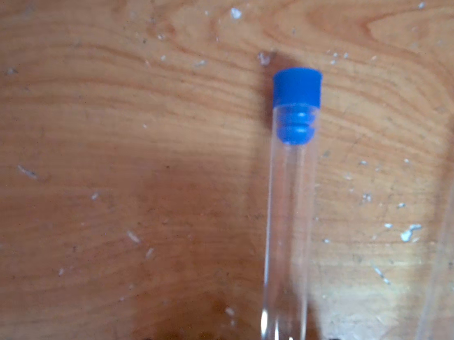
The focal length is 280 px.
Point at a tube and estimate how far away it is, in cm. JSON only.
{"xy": [298, 82], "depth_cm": 8.7}
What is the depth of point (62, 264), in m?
0.09
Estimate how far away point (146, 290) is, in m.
0.10
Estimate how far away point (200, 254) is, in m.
0.10
